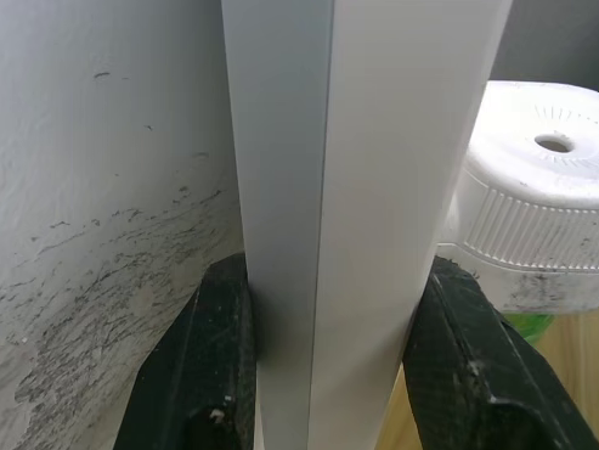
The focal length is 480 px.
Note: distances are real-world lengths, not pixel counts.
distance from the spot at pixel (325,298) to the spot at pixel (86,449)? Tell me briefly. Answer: 3.1 inches
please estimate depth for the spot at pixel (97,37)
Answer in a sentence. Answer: The camera is 2.8 inches from the spot at pixel (97,37).
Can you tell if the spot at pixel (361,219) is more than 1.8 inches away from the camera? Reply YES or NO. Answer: YES
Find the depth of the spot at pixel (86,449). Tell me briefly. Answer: Roughly 4.4 inches from the viewpoint.
